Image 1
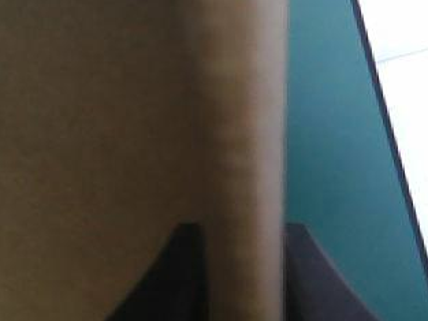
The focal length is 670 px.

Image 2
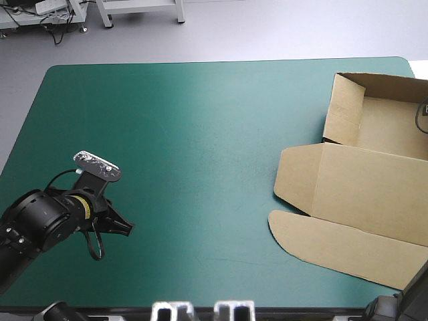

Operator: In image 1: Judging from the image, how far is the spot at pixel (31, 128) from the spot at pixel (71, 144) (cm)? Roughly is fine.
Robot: 1 cm
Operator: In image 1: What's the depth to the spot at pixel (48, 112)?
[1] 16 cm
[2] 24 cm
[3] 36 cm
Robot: 1
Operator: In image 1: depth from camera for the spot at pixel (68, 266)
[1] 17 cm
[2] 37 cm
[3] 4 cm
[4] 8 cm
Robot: 1
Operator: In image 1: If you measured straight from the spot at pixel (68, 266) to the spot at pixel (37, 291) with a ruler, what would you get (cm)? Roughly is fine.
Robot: 1 cm
